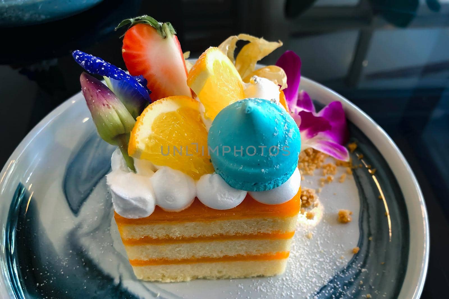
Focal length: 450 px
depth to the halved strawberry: 0.194m.
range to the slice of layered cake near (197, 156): 0.181m.
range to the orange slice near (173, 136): 0.178m.
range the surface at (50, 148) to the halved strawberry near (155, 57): 0.101m.
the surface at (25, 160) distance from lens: 0.244m.
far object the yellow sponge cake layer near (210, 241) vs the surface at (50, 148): The surface at (50, 148).
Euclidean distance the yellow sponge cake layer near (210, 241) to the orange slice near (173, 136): 0.054m.
